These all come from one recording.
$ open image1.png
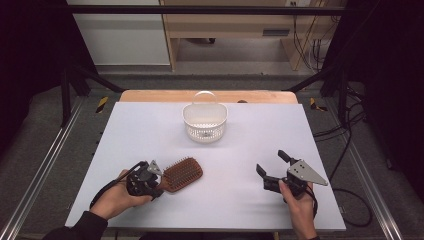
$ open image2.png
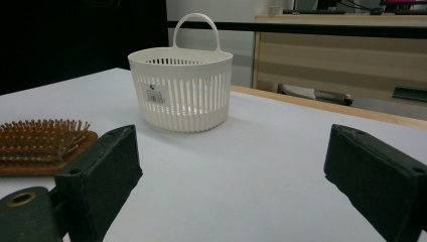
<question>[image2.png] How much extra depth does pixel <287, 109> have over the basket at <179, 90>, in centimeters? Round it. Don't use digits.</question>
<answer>eleven centimetres</answer>
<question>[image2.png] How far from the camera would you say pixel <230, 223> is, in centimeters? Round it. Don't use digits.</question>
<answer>nineteen centimetres</answer>
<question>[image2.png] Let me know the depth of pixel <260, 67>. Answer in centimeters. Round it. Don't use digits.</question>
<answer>one hundred fifty centimetres</answer>
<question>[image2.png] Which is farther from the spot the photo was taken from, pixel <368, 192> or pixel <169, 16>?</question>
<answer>pixel <169, 16></answer>
